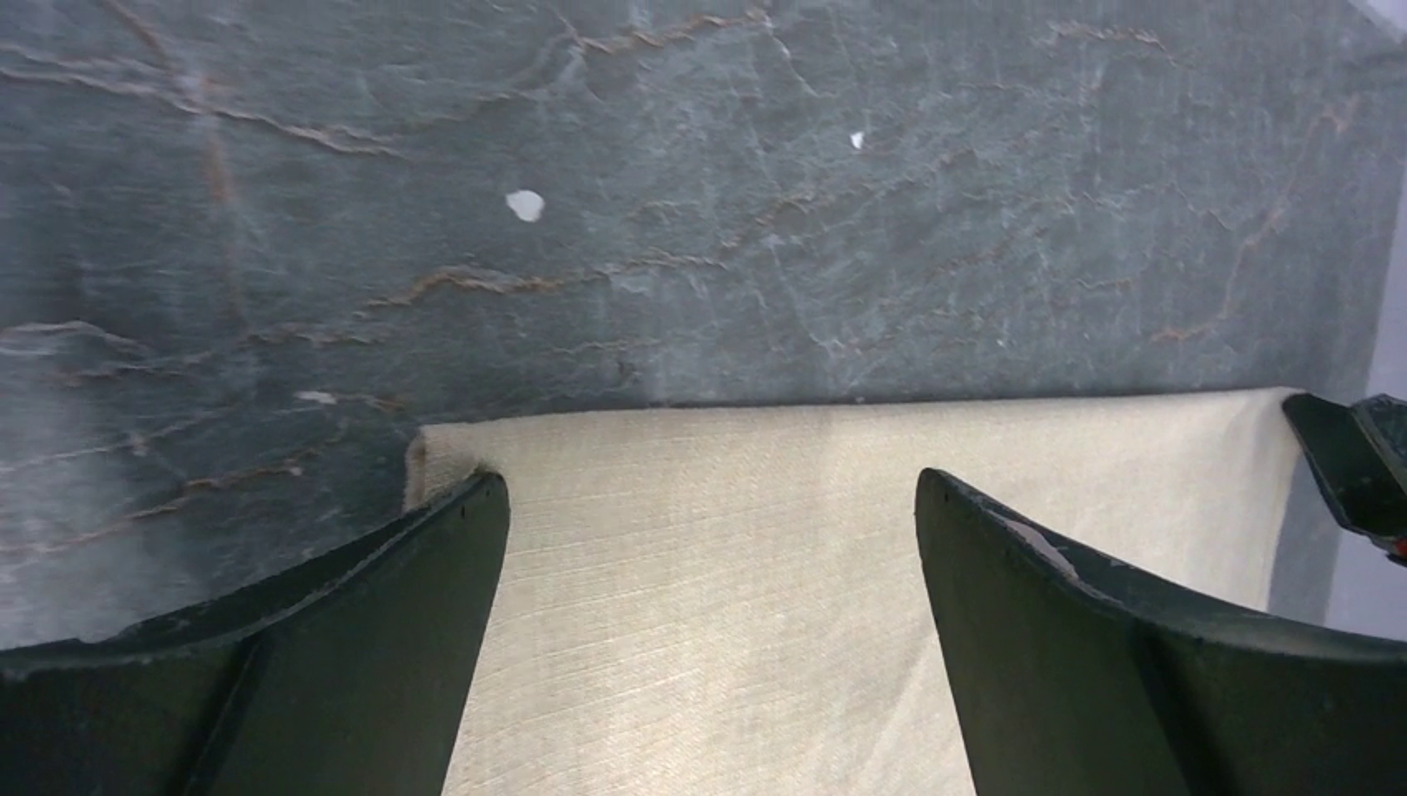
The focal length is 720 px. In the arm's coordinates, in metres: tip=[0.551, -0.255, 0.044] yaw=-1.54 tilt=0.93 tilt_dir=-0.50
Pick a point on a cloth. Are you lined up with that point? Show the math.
Cloth: pixel (710, 659)
Spot straight below the gripper: (638, 465)
Error right in the picture ≈ 0.023 m
Error up in the picture ≈ -0.058 m
Picture right, in the arm's axes = (cos(yaw), sin(yaw)) = (cos(-1.54), sin(-1.54)) = (0.031, -1.000)
Picture up, in the arm's axes = (-sin(yaw), cos(yaw)) = (1.000, 0.031)
Move = error right * picture right + error up * picture up = 0.023 * (0.031, -1.000) + (-0.058) * (1.000, 0.031) = (-0.057, -0.025) m
New position = tip + move = (0.551, -0.255) + (-0.057, -0.025) = (0.494, -0.280) m
Distance to move = sqrt((-0.057)^2 + (-0.025)^2) = 0.062 m
Lined up (within 0.02 m)? 0.062 >= 0.02, so no
